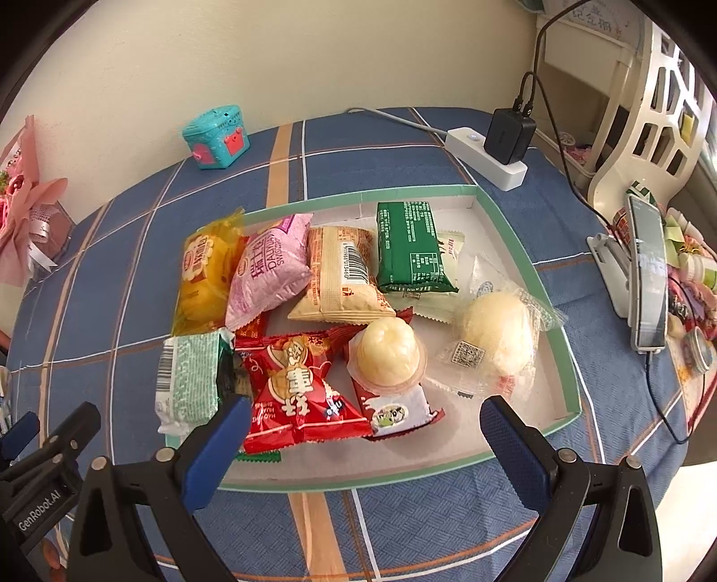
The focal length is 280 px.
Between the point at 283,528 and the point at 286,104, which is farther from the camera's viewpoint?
the point at 286,104

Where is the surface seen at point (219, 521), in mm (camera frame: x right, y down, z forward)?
(-107, 154, 142)

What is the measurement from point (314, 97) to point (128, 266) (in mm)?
399

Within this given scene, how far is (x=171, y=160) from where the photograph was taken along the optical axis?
37.2 cm

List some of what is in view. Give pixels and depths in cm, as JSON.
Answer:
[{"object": "red triangular peanut packet", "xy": [295, 394], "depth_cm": 13.7}, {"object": "cream sachet", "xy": [448, 243], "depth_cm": 21.7}, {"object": "red-and-white sachet", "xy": [394, 414], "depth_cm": 15.3}]

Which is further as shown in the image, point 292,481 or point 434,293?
point 434,293

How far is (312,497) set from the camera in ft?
0.505

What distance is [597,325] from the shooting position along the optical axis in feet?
0.646

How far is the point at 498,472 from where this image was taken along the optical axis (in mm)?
151

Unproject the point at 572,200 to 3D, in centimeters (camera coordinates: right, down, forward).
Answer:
(29.4, -16.3, 28.0)

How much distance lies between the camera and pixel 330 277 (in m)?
0.170

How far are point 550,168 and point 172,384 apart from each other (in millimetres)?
528

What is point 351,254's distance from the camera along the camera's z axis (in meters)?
0.183

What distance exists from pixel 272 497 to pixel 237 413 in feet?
0.372

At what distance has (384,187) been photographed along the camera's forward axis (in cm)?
28.2

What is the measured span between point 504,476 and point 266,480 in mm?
165

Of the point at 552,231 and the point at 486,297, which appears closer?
the point at 486,297

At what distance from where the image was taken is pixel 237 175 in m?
0.315
